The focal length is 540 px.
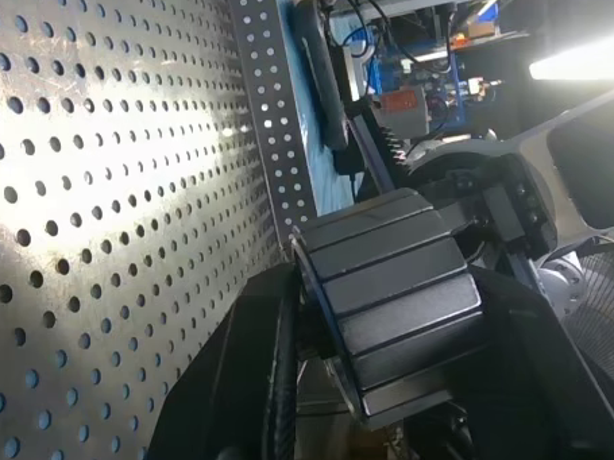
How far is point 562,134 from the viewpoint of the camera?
182 mm

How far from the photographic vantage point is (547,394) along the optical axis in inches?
2.45

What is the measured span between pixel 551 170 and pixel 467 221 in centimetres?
3.8

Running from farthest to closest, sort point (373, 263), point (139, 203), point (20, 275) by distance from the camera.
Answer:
point (139, 203), point (20, 275), point (373, 263)

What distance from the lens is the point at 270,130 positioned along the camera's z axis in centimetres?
47.0

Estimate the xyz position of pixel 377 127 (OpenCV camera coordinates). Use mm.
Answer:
(26, -38, 195)

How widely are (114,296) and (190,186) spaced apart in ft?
0.358

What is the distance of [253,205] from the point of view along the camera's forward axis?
42.8 cm

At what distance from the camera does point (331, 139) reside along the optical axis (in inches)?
30.10

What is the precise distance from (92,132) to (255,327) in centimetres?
18.3

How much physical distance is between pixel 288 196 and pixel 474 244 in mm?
311

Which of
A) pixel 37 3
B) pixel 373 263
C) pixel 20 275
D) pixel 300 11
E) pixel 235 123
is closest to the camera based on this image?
pixel 373 263

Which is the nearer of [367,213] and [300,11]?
[367,213]

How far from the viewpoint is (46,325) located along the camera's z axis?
0.182m

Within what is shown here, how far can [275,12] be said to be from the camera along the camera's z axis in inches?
17.68

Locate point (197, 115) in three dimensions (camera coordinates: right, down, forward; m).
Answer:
(-0.070, -0.074, 0.343)

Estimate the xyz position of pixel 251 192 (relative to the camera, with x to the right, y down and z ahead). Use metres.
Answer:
(-0.044, -0.030, 0.430)

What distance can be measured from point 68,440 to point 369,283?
149 mm

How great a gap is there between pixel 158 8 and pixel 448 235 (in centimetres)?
27.6

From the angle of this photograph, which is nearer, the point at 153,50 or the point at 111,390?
the point at 111,390

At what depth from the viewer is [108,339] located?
8.39 inches

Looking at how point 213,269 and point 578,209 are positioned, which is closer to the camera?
point 578,209

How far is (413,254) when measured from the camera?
0.284 feet
